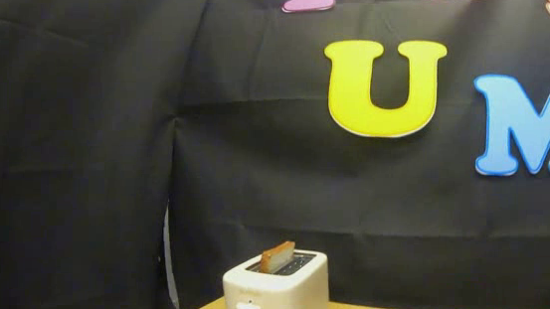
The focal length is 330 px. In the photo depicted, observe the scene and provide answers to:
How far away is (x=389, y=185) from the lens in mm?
724

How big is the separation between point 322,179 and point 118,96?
0.61 metres

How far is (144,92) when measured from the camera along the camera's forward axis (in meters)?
0.88

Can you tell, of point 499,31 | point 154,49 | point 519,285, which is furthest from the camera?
point 154,49

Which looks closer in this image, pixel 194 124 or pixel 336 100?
pixel 336 100

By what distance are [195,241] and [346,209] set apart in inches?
18.22

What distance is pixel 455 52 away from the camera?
725 mm

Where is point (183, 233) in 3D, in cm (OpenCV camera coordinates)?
(-28.8, 25.6, 93.4)

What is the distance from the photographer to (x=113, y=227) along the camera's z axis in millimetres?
766

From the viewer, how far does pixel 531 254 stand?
1.813 ft

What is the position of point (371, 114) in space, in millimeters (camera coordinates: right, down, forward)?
(231, -115, 772)

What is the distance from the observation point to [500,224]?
1.972 ft

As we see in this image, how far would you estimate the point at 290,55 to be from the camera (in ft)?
2.93

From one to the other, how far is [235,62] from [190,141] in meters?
0.30

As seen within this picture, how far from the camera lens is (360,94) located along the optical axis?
0.79 m

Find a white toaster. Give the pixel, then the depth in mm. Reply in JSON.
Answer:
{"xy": [275, 299], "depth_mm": 406}

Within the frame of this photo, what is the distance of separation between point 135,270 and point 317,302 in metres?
0.57

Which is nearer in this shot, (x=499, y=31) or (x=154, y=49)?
(x=499, y=31)
